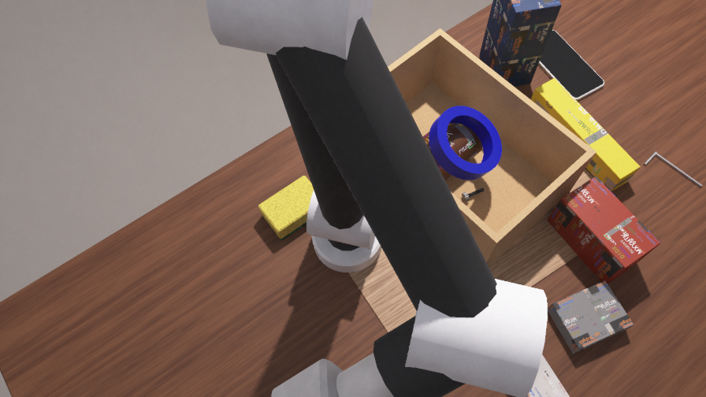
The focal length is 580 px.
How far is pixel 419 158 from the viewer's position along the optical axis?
376mm

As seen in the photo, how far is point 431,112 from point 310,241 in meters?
0.301

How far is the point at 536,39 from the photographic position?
0.893m

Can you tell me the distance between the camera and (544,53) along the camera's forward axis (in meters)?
1.015

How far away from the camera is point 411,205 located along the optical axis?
1.229 feet

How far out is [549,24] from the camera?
86.5 centimetres

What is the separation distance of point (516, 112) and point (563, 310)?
0.294m

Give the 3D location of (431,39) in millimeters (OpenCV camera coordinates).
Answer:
(120, -243, 890)

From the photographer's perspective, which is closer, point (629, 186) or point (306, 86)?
point (306, 86)

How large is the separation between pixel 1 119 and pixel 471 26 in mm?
1571

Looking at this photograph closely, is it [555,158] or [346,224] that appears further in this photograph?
[555,158]

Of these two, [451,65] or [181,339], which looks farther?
[451,65]

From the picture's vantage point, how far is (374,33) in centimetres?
198.4

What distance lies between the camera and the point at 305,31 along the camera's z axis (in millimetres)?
341

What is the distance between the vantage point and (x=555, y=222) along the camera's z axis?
0.861 metres

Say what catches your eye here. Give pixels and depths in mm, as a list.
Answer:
- phone (569, 68): 1000 mm
- box (589, 317): 789 mm
- sponge (288, 208): 864 mm

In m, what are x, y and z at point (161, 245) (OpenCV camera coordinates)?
(-0.290, 0.071, 0.883)

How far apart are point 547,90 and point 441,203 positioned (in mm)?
629
